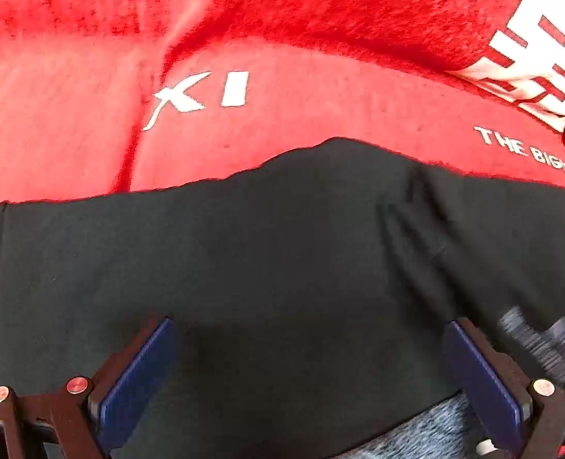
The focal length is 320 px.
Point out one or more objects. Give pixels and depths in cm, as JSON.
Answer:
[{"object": "red blanket", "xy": [307, 28], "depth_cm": 27.1}, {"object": "pants", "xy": [279, 277], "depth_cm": 15.4}]

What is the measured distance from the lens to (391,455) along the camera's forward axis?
0.121 m

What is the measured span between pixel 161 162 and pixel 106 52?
0.155m

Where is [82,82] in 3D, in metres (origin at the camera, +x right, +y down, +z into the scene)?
(-0.182, -0.130, 0.223)

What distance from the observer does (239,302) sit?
14.8 cm

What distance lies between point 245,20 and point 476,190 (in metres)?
0.253

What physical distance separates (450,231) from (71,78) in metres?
0.327

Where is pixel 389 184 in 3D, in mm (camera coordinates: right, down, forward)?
(63, -27, 179)

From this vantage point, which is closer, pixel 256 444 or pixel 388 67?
pixel 256 444

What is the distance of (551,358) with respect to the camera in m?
0.113

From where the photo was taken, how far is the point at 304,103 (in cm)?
25.0

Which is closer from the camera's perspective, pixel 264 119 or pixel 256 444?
pixel 256 444

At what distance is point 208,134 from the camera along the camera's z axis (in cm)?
22.8

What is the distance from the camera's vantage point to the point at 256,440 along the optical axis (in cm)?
12.2

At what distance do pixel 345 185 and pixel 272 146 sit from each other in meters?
0.074

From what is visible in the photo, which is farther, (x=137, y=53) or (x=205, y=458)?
(x=137, y=53)

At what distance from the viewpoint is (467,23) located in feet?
0.801

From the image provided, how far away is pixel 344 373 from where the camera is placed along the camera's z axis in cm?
14.0
